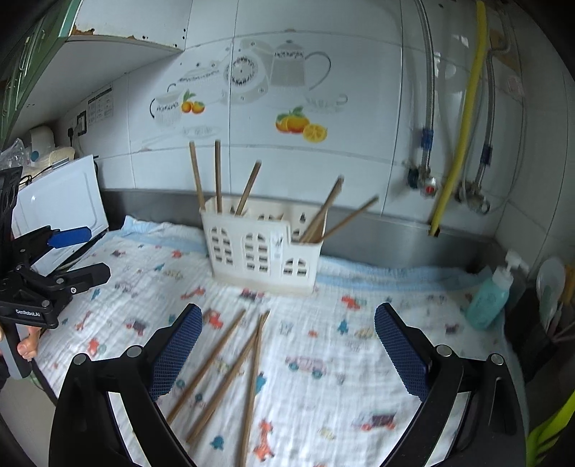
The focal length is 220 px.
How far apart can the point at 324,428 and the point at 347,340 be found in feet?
0.46

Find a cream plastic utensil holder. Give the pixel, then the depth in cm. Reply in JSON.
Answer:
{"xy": [264, 252], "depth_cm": 33.6}

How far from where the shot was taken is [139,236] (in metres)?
0.51

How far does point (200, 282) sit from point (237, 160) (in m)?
0.26

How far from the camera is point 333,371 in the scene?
10.06 inches

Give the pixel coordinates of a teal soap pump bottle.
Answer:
(490, 298)

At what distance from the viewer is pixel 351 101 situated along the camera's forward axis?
0.33m

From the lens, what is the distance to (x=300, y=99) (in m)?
0.35

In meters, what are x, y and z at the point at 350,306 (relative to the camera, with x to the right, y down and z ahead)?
(0.109, 0.106, 0.358)

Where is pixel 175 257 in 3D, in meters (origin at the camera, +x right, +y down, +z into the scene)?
(-0.246, 0.029, 0.446)

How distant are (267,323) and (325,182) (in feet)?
0.93

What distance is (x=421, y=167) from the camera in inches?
12.97

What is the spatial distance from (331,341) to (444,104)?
0.47 metres

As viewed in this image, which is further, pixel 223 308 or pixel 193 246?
pixel 193 246

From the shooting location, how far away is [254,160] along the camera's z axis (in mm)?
429

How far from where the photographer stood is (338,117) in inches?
13.83

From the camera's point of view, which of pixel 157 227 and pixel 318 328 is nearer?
pixel 318 328

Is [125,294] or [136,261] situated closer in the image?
[125,294]

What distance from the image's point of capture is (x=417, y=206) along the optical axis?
15.68 inches

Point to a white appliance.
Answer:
(59, 205)
